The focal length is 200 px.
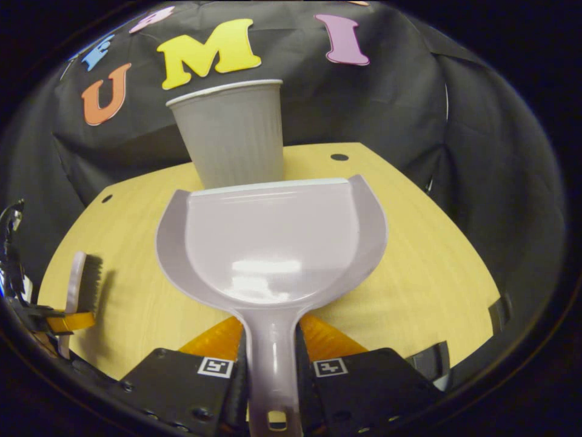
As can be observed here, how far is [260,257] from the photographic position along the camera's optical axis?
172 mm

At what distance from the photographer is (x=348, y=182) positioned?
0.203 m

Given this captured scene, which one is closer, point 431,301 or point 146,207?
point 431,301

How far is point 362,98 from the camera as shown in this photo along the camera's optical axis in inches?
18.18

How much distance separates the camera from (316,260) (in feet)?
0.561

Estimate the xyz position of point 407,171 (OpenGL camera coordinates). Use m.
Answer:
(0.480, 0.229, -0.706)

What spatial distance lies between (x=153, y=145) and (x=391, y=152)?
2.564 feet

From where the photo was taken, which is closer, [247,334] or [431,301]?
[247,334]

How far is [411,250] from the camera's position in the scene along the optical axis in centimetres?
24.7

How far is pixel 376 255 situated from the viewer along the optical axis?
5.51 inches

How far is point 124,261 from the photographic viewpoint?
0.229 metres

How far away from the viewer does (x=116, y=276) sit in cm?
20.4

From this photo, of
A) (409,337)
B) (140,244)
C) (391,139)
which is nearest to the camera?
(409,337)

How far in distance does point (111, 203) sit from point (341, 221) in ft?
1.875

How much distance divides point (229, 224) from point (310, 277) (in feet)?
0.309

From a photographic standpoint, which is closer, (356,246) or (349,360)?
(349,360)

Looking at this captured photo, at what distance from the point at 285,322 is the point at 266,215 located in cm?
11.4

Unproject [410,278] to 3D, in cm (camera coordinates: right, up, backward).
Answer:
(15.4, -8.0, -20.8)

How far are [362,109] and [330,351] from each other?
0.643 metres

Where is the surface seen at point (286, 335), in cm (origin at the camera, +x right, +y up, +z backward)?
(-0.1, -7.8, -9.9)

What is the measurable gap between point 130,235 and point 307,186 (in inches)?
12.84

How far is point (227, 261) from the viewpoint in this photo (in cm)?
16.7

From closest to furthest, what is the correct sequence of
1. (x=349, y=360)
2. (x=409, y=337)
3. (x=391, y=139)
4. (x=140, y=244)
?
(x=349, y=360), (x=409, y=337), (x=140, y=244), (x=391, y=139)
